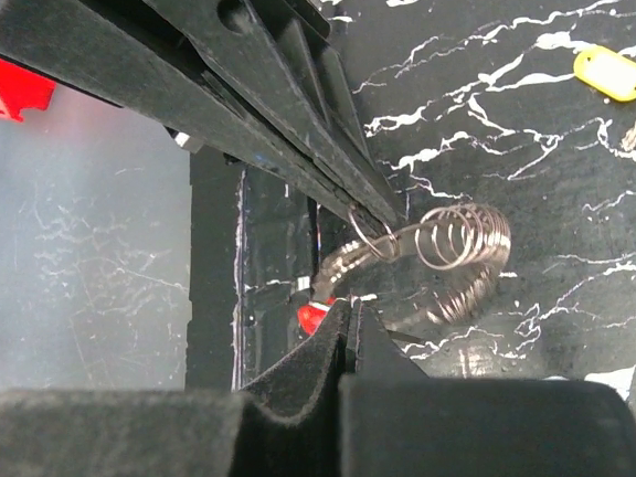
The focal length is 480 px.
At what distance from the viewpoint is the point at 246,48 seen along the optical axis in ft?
0.44

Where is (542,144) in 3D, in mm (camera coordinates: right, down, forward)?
(142, -60, 290)

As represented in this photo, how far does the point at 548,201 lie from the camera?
280mm

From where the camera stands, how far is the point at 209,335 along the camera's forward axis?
0.40 m

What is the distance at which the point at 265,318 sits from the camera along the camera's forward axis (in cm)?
37.4

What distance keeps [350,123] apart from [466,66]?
200 millimetres

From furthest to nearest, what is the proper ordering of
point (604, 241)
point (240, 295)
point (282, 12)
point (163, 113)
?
point (240, 295) → point (604, 241) → point (282, 12) → point (163, 113)

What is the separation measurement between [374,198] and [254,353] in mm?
249

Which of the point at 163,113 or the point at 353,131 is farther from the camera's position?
the point at 353,131

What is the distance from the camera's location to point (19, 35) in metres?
0.12

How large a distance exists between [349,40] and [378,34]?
0.03 m

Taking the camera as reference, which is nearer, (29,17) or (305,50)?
(29,17)

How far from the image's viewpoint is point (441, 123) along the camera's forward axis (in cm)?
33.2

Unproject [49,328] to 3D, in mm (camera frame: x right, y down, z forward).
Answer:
(-270, 92, 515)

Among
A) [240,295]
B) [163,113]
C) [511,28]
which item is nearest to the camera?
[163,113]

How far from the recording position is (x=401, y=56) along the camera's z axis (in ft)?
1.19

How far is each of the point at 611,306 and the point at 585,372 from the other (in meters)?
0.04

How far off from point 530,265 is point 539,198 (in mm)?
43

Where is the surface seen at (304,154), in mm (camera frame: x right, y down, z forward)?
(-4, -26, 152)

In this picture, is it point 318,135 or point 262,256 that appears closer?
point 318,135

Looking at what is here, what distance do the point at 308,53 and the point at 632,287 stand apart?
8.40 inches

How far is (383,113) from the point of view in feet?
1.18

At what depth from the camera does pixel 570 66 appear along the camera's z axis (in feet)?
0.96
